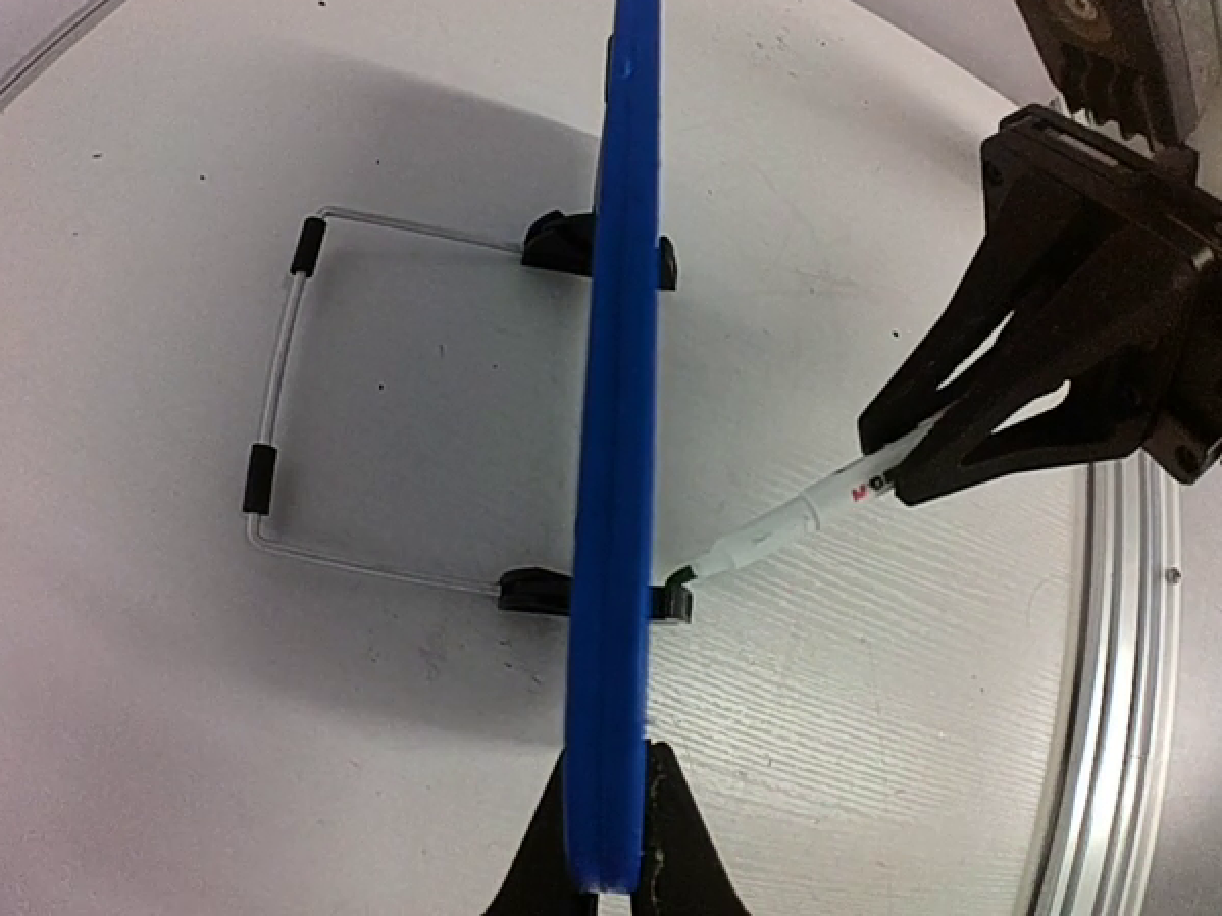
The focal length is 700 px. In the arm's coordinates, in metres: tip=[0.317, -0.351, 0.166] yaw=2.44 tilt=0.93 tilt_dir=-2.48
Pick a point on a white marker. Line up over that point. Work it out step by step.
White marker: pixel (855, 486)
Where the gripper would land: (508, 742)
Gap right in the image ≈ 0.058 m
Gap up in the image ≈ 0.057 m
Image right, in the arm's axes = (cos(yaw), sin(yaw)) = (cos(2.44), sin(2.44)) = (-0.764, 0.645)
Image up, in the arm's axes = (-sin(yaw), cos(yaw)) = (-0.645, -0.764)
Move = gap right × image right + gap up × image up = 0.058 × (-0.764, 0.645) + 0.057 × (-0.645, -0.764) = (-0.081, -0.006) m
Target = tip + move = (0.317, -0.351) + (-0.081, -0.006) = (0.236, -0.357) m
Distance to move = √((-0.081)² + (-0.006)²) = 0.081 m
Lined up to begin with (within 0.02 m)? 0.081 ≥ 0.02, so no
